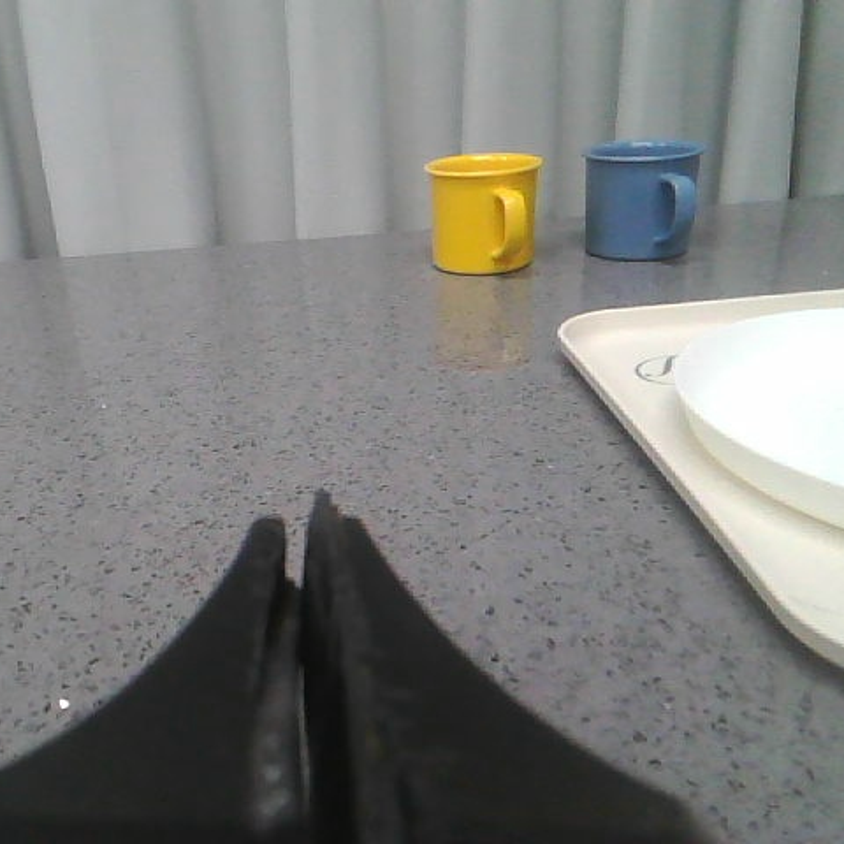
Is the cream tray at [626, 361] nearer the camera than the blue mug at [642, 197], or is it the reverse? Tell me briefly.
The cream tray is nearer.

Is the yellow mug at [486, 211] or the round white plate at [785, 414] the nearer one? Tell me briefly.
The round white plate, by the look of it.

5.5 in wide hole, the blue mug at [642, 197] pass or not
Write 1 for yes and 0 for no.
1

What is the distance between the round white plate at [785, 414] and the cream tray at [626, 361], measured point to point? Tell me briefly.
Approximately 3.1 in.

